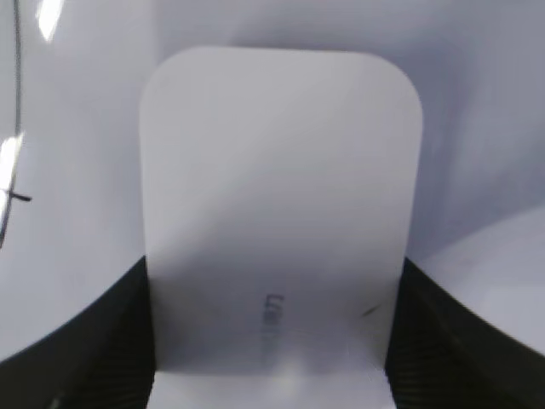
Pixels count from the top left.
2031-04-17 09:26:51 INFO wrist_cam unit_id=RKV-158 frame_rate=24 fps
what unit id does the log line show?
RKV-158
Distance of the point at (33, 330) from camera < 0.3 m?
yes
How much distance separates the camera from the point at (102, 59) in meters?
Close to 0.12 m.
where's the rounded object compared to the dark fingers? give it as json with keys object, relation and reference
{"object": "rounded object", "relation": "between", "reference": "dark fingers"}
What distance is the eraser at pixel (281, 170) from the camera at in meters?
Roughly 0.09 m.
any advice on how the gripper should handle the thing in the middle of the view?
keep a steady grip on both sides so it doesn't slip or twist.
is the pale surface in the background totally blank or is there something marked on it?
it's not totally blank, there's a thin dark line on the left.
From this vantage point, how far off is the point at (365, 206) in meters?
Around 0.09 m.
